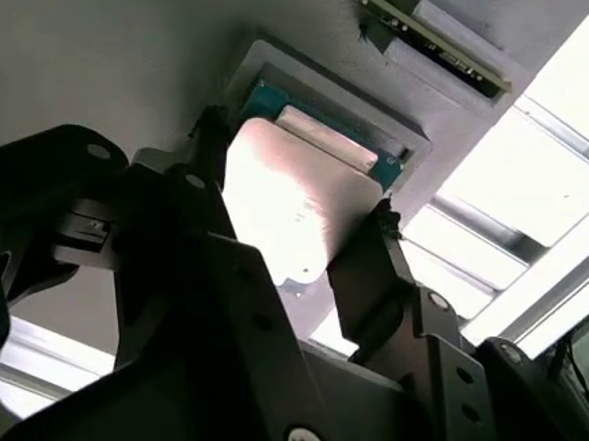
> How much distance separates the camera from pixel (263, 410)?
Around 6.4 cm.
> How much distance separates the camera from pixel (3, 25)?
Around 13.9 cm.
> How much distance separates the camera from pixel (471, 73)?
Around 13.3 cm.
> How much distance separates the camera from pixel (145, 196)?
Around 10.5 cm.
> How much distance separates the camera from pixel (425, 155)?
Around 15.6 cm.
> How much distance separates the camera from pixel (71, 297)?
Around 19.0 cm.
